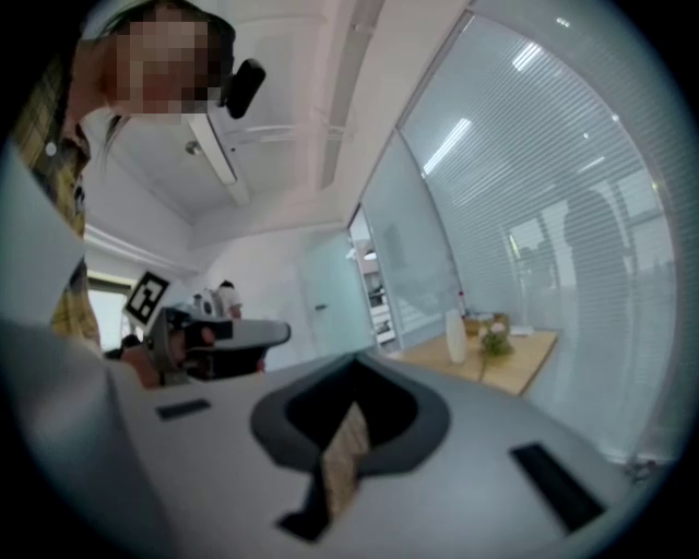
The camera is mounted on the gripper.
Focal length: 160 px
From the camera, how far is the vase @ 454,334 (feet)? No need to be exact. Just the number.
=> 2
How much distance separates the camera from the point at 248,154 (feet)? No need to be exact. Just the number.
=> 7
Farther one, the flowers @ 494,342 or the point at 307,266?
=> point at 307,266
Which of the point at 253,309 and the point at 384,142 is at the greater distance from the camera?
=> point at 253,309
